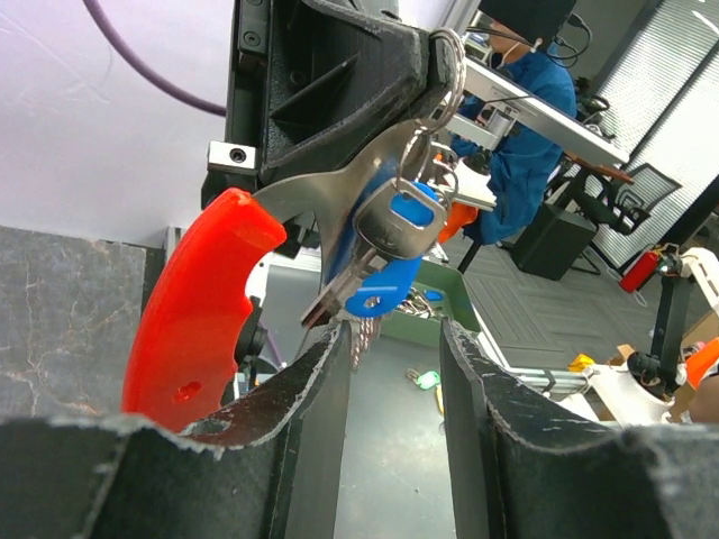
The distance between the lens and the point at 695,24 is 11.7 ft.
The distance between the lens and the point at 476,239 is 5.5 ft.
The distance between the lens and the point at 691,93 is 11.7 ft.
